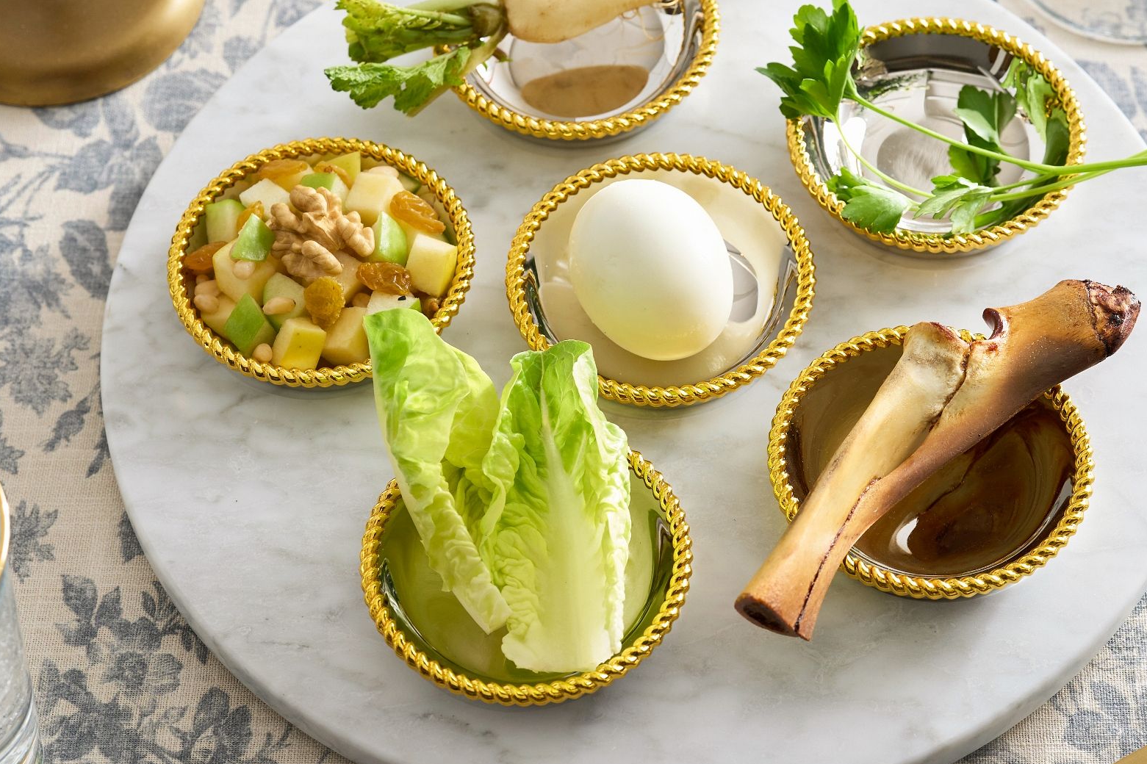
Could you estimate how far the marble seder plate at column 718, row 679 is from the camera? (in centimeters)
61.9 cm
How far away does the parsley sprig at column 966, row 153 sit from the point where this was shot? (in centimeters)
70.4 cm
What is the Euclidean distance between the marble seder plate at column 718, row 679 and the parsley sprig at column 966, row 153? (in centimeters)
19.0 cm
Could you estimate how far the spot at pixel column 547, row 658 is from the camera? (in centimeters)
59.9 cm
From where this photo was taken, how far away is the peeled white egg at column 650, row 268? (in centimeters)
65.0 cm
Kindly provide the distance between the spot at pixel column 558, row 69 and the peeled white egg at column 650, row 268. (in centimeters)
12.3 cm
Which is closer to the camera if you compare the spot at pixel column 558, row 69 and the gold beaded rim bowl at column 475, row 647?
The gold beaded rim bowl at column 475, row 647
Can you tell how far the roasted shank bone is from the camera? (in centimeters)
62.1 cm
